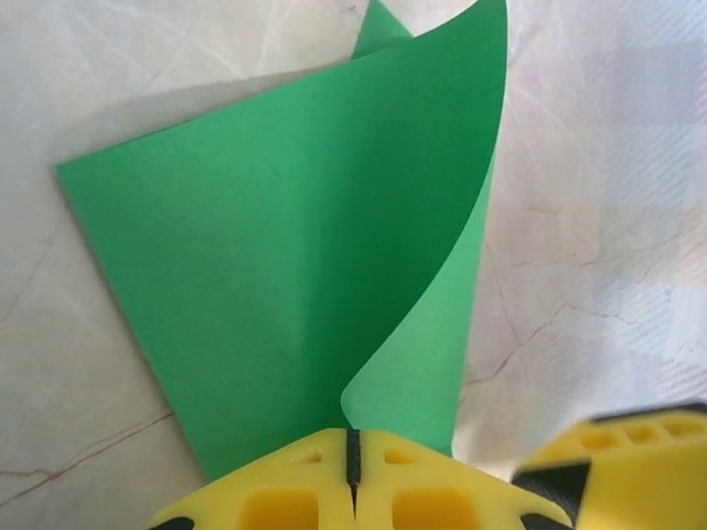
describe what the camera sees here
A yellow gripper is over a green sheet of paper with a curled edge, lying on a pale marbled surface with reddish veins.
What is the true 3D distance from point (x=4, y=473) to the paper at (x=291, y=277), in centimetres? Digits only.
4.8
Is the paper at (x=291, y=277) nearer the camera than point (x=31, y=171) is? (Y/N)
N
Point (x=454, y=485) vs point (x=407, y=383), which is nearer the lens?
point (x=454, y=485)
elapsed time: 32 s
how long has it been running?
32 s
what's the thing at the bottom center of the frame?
yellow gripper fingers
